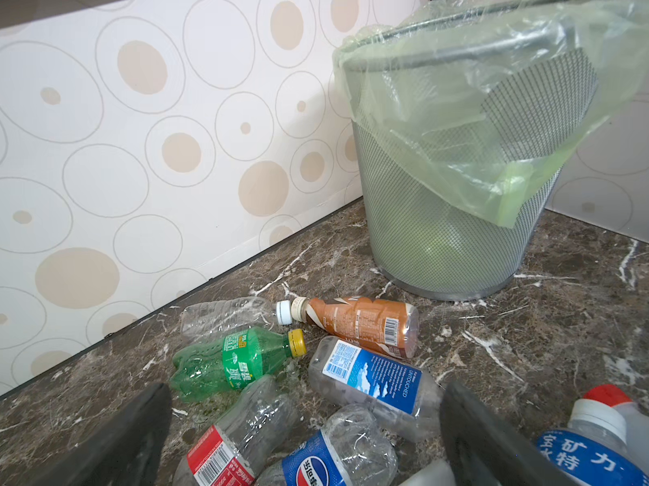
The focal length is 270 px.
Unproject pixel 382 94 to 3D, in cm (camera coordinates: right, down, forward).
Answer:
(5.0, -12.3, 24.4)

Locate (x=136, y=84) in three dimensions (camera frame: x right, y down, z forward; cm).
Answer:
(-25.7, -20.3, 35.4)

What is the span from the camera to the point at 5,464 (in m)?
0.308

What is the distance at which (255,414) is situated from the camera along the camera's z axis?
0.261m

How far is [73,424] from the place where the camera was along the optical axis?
0.334 m

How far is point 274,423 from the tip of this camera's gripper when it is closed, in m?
0.210

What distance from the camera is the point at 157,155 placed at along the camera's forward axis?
1.321 feet

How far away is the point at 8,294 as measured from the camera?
1.201 feet

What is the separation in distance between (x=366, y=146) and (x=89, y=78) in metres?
0.359

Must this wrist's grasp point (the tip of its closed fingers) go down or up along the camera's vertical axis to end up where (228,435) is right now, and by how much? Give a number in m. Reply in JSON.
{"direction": "down", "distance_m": 0.115}

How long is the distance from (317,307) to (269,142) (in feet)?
0.980

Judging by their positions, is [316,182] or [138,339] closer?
[138,339]

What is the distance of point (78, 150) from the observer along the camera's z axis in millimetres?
347

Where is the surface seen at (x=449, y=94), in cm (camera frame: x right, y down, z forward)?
(9.2, -10.3, 20.9)

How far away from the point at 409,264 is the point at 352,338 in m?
0.128

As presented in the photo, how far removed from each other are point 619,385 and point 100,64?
0.667m

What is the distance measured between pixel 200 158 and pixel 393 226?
325 mm

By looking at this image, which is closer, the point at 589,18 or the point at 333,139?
the point at 589,18

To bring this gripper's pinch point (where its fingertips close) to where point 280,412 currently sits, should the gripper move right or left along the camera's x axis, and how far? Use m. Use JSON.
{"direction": "left", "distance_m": 0.038}

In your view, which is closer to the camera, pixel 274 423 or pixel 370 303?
pixel 274 423

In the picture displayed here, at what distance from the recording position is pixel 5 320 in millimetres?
375

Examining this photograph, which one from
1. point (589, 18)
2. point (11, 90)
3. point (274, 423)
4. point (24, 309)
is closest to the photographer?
point (589, 18)

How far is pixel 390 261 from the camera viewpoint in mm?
410

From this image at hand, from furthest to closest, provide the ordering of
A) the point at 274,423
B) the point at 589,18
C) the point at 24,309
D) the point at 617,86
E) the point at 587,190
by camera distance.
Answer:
the point at 587,190 > the point at 24,309 > the point at 274,423 > the point at 617,86 > the point at 589,18

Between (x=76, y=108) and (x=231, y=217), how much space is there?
26.0 centimetres

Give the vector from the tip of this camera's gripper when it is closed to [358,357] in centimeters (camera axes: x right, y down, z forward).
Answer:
(4.2, 6.1, 19.5)

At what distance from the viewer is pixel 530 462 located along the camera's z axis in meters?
0.065
